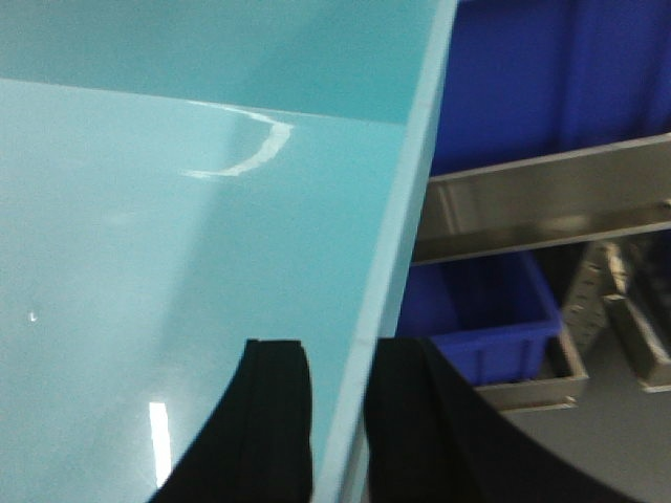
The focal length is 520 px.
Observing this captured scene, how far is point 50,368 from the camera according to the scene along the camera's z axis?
207 mm

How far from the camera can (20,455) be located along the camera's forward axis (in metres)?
0.198

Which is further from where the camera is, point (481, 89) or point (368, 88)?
point (481, 89)

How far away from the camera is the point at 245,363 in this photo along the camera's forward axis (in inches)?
3.85

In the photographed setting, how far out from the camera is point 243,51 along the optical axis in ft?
0.713

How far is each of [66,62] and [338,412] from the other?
0.216 m

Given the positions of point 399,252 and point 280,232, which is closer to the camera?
point 399,252

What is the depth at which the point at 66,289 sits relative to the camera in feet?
0.693

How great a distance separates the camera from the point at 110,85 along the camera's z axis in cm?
23.9

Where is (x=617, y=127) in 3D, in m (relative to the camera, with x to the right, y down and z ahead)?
(0.225, -0.086, 0.419)

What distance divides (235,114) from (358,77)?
57mm

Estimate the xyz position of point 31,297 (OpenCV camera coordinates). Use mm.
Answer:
(-123, 26, 214)

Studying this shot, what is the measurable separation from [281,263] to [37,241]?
10.4cm

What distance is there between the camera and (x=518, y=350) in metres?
0.828

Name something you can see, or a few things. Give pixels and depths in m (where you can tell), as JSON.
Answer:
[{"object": "blue bin", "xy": [494, 315]}, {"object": "steel ledge", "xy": [545, 200], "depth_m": 0.455}]

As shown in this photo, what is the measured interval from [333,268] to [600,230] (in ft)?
1.179

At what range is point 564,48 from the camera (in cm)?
36.9

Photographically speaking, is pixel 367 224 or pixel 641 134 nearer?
pixel 367 224
